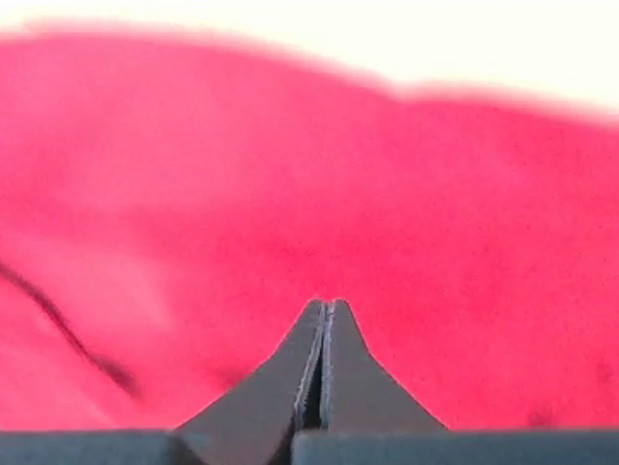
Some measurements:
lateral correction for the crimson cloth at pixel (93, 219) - Left 11.9 centimeters.
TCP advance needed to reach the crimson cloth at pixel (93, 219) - 13.1 centimeters.
